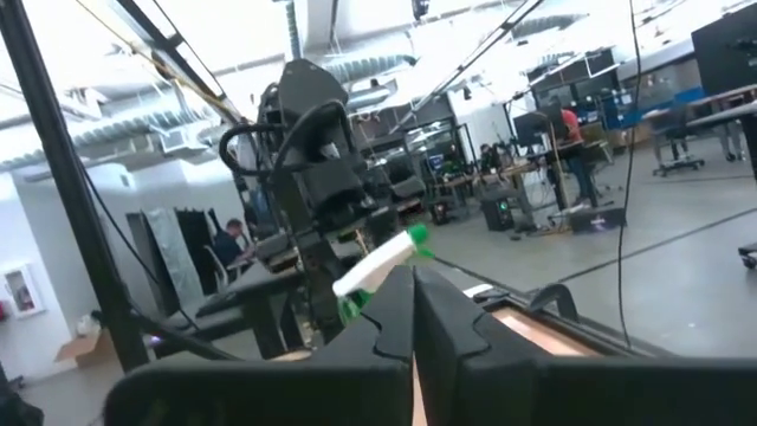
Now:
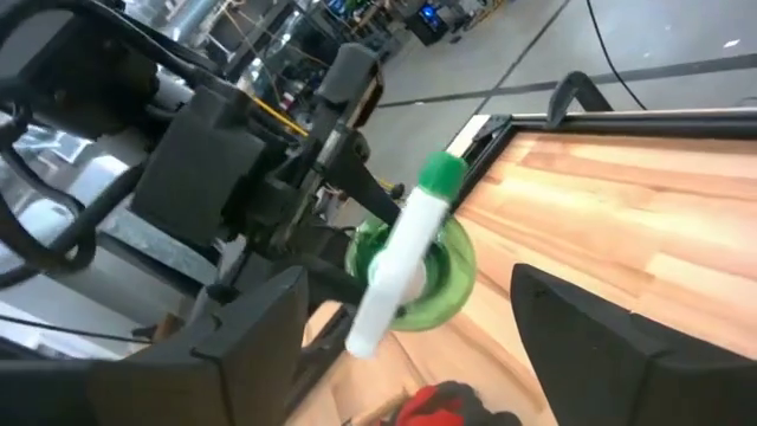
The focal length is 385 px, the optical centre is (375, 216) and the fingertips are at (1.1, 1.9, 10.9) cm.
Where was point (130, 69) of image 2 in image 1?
[330, 132]
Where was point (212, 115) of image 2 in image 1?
[351, 164]
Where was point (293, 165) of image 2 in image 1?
[361, 209]
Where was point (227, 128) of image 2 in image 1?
[353, 171]
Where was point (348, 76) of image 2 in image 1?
[407, 187]
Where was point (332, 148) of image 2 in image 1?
[381, 213]
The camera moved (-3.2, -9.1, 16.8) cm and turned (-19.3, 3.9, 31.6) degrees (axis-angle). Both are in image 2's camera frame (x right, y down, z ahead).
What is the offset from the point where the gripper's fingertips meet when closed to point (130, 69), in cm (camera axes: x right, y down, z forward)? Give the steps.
Same point in image 1: (330, 132)
Lens distortion: small
Without the rotation = (330, 132) rotated by (19.3, -3.9, -31.6) degrees = (215, 36)
Parallax in x = 215 − 130 = 85 px
Pixels from centre = 215 − 375 = -160 px
Depth = (focal length × move right − pixels from centre × move ahead) / parallax = (385 × (-3.2) − (-160) × 16.8) / 85 = (-1232 − (-2688)) / 85 = 1456 / 85 = 17.1 cm
Right of the camera ≈ -11.0 cm
Down from the camera ≈ -6.7 cm
From the fingertips = (right, down, depth) − fingertips = (-11.0, -6.7, 17.1) − (1.1, 1.9, 10.9) = (-12.1, -8.6, 6.2) cm
Would closing now pinch that exact spot? no
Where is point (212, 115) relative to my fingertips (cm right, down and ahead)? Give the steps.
Same point in image 1: (351, 164)
Lens distortion: small
Without the rotation = (351, 164) rotated by (19.3, -3.9, -31.6) degrees = (258, 57)
Parallax in y = 57 − 115 = -58 px
Pixels from centre = 57 − 216 = -159 px
Depth = (focal length × move down − pixels from centre × move ahead) / parallax = (385 × (-9.1) − (-159) × 16.8) / (-58) = (-3503.5 − (-2671.2)) / (-58) = -832.3 / (-58) = 14.3 cm
Right of the camera = (x − centre x) × depth / focal length = (212 − 375) × 14.3 / 385 = -6.1 cm
Down from the camera = (y − centre y) × depth / focal length = (115 − 216) × 14.3 / 385 = -3.8 cm
From the fingertips = (right, down, depth) − fingertips = (-6.1, -3.8, 14.3) − (1.1, 1.9, 10.9) = (-7.2, -5.7, 3.4) cm
Would closing now pinch that exact spot? no
